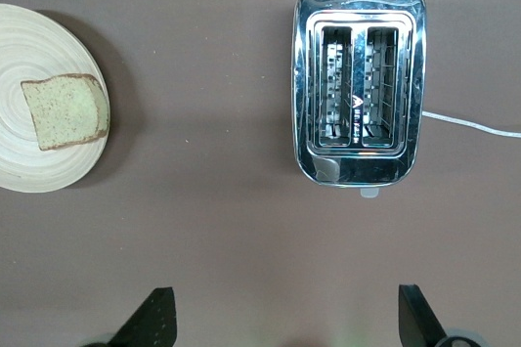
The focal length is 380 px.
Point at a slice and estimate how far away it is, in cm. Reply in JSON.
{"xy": [67, 104], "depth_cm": 59.4}
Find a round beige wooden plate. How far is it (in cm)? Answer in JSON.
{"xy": [37, 50], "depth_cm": 60.0}
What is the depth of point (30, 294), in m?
0.733
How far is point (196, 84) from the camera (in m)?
0.627
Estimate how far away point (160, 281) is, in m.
0.716
